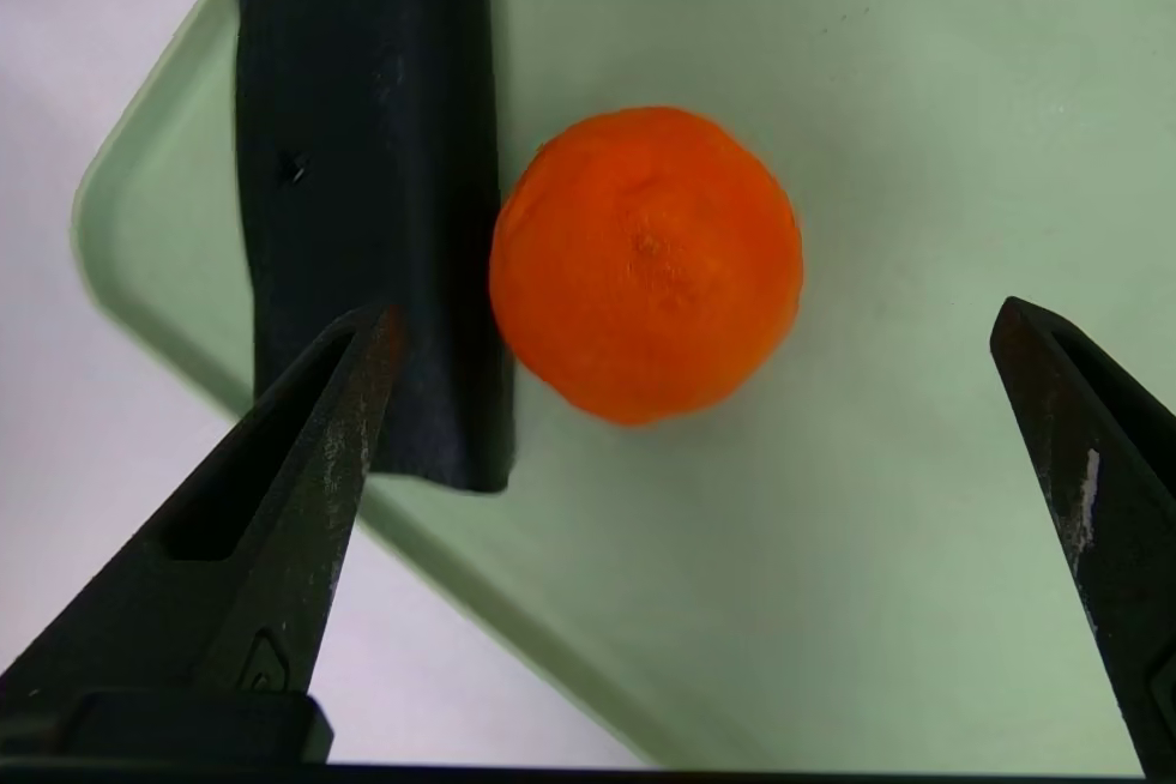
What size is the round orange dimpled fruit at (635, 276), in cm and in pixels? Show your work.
Actual size ≈ 6.5 cm
Edge pixels: (550, 384), (740, 145)
Size in the image = sqrt((740 - 550)^2 + (384 - 145)^2) = 305 px
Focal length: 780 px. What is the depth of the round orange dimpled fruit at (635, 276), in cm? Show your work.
Depth = focal length * actual size / size in the image = 780 * 6.5 / 305 = 16.6 cm
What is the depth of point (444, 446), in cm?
19.4
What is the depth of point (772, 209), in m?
0.165
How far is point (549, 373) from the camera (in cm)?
16.8
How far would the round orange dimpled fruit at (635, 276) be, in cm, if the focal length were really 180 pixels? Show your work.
Depth = focal length * actual size / size in the image = 180 * 6.5 / 305 = 3.8 cm
